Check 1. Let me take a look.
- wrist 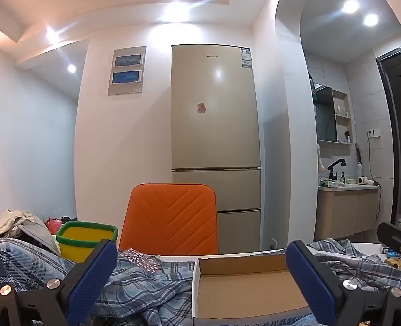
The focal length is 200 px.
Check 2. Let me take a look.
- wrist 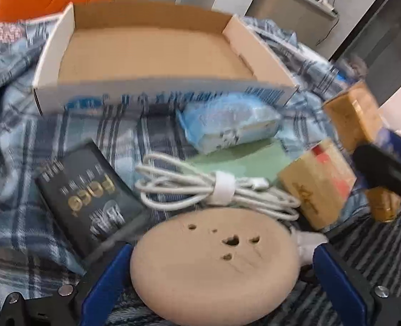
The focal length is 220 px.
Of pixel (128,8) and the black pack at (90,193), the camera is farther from pixel (128,8).
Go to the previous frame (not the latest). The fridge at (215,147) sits 44.6 in from the camera.
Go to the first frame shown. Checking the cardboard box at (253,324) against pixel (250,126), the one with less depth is the cardboard box at (253,324).
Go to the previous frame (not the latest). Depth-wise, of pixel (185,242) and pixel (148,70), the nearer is pixel (185,242).
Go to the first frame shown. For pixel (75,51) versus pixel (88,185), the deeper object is pixel (75,51).
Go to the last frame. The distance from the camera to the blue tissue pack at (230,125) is 6.1 in.
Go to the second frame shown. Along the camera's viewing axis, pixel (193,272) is 3.2 in out.
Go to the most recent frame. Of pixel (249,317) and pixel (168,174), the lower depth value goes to pixel (249,317).
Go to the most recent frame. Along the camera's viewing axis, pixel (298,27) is 50.8 in out.
